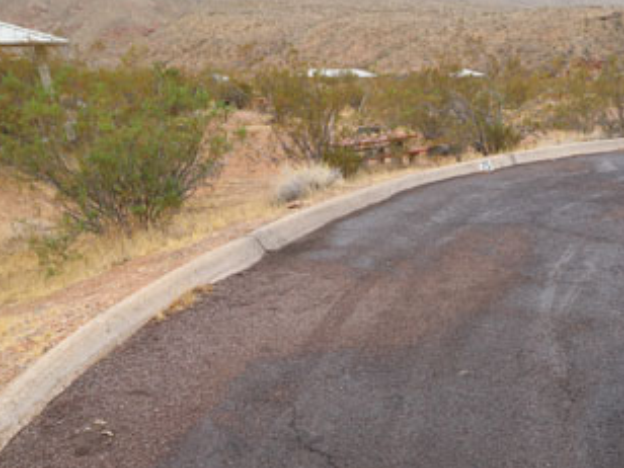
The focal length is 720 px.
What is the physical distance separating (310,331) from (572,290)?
90.0 inches

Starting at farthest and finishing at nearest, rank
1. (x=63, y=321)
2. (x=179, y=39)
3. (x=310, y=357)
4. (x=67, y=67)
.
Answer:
(x=179, y=39), (x=67, y=67), (x=63, y=321), (x=310, y=357)

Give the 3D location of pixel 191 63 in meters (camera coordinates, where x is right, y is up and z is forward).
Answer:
(-8.64, 12.76, 60.14)

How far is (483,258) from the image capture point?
7.16 m

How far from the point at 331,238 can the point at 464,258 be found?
1.91m

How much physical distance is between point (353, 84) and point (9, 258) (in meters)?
7.56

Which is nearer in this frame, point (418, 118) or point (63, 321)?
point (63, 321)

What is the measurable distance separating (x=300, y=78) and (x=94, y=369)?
11.2m

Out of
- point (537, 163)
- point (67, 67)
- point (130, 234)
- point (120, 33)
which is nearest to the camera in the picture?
point (130, 234)

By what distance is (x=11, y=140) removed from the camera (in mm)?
11129

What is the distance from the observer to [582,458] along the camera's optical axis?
3.45 metres

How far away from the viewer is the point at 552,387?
4.26 meters

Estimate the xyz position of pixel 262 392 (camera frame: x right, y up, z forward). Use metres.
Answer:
(-0.30, -1.03, 4.73)

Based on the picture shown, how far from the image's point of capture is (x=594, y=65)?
35996mm

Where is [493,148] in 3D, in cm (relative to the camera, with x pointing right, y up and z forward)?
(405, 190, 1586)

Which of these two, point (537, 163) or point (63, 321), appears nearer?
point (63, 321)

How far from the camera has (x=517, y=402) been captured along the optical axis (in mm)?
4145

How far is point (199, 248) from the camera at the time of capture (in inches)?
329

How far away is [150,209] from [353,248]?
388 centimetres

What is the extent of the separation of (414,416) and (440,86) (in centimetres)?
1381

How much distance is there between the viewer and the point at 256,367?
512 centimetres

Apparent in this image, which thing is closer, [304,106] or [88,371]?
[88,371]

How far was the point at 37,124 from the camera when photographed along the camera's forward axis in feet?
41.6
